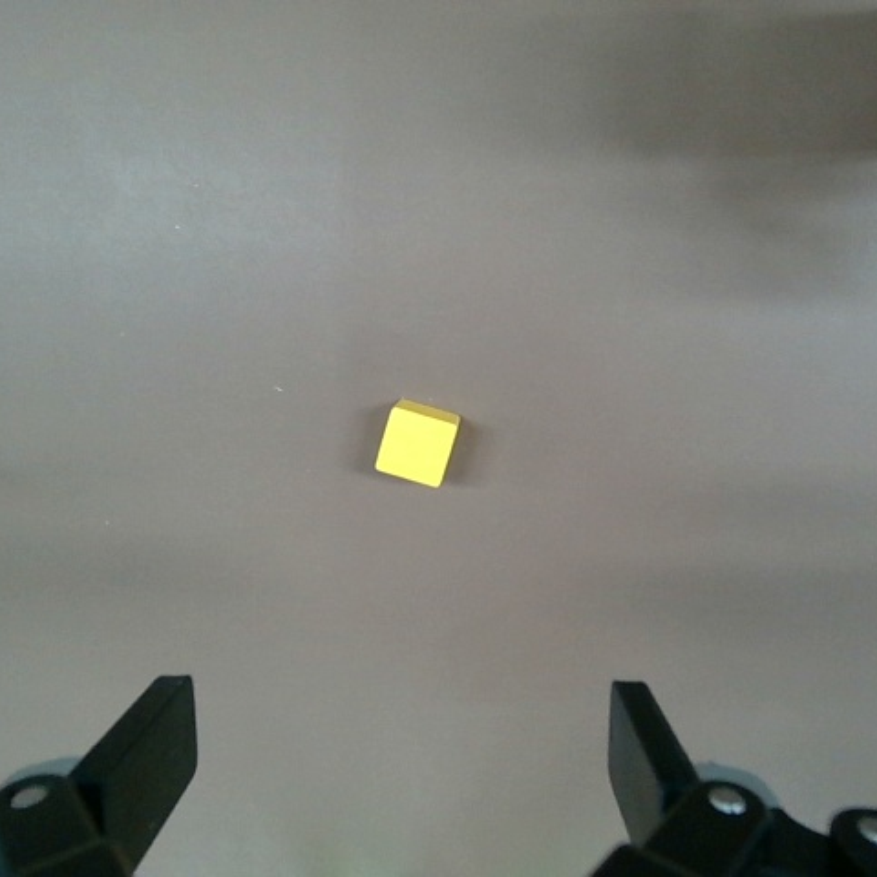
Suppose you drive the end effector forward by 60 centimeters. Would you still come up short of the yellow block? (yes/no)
no
